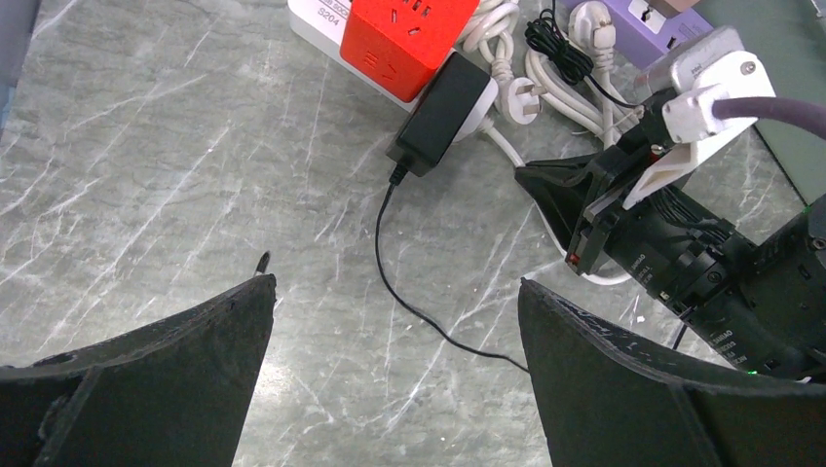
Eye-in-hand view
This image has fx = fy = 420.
(1) If the purple power strip located at <644, 44> were moved halfway toward the white power strip located at <319, 23>, would it then be left of the white power strip located at <319, 23> in the camera's view?
Solution: no
(2) Viewing this photo on a small screen that starts at the top and scrolls down, which of the black adapter plug or the red cube adapter comes into view last?
Solution: the black adapter plug
(3) Suppose the gripper picks items starting from the bottom of the frame and working up. Which of the purple power strip located at <644, 44> or the black adapter plug does it pick first?
Solution: the black adapter plug
(4) From the camera's view, which side of the purple power strip located at <644, 44> should you push, left or right, to slide it away from the black adapter plug?
Solution: left
(5) Should a hand pushing the white power strip located at <319, 23> toward the gripper rest on its right side, camera's view?
Solution: no
